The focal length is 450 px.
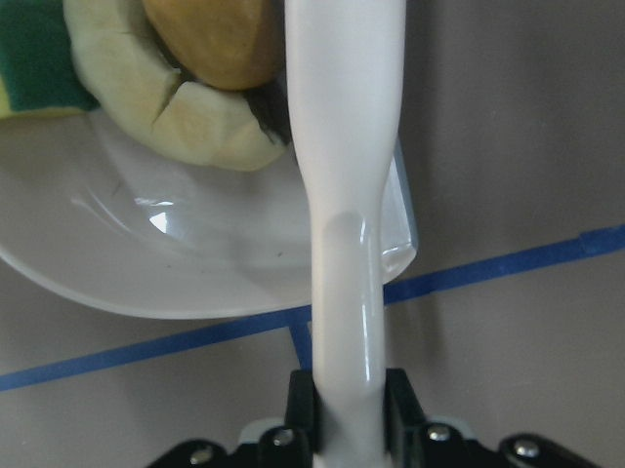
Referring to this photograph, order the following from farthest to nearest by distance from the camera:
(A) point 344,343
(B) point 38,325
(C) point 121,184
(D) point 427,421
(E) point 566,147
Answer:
1. (B) point 38,325
2. (C) point 121,184
3. (E) point 566,147
4. (A) point 344,343
5. (D) point 427,421

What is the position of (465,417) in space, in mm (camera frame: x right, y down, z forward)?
(75, 90, 224)

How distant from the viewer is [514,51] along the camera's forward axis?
0.627 feet

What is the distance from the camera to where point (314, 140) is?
0.490 feet

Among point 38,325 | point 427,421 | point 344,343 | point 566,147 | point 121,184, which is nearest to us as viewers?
point 427,421

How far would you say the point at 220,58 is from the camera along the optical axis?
184 millimetres

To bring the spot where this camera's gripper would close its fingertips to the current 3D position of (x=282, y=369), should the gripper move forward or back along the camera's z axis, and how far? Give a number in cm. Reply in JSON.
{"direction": "forward", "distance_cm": 7.7}

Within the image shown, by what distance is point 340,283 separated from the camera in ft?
0.472

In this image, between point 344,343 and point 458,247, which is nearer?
point 344,343

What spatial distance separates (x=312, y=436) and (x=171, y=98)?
5.74 inches

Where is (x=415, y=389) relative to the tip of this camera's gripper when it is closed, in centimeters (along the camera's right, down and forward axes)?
(3.9, 1.9, 6.6)

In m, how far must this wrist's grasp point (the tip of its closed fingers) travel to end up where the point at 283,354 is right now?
0.080

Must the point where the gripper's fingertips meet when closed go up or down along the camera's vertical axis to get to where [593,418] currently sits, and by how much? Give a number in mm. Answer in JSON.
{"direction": "down", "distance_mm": 30}

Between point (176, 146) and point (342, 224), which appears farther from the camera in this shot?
point (176, 146)

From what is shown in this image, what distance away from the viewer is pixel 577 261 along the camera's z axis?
20.3cm

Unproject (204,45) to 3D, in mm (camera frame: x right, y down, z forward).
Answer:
(-44, -77, 182)

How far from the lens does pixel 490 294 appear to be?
21.2cm

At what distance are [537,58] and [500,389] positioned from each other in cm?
15.2

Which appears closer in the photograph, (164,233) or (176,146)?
(176,146)

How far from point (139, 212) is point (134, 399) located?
11.2 centimetres

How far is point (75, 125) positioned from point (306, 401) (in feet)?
0.548

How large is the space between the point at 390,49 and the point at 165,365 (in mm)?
197

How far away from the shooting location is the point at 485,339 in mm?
216

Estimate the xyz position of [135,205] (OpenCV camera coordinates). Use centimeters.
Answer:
(-8.6, -1.5, 21.8)

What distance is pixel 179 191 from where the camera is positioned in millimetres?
215

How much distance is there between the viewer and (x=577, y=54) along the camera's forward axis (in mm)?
188
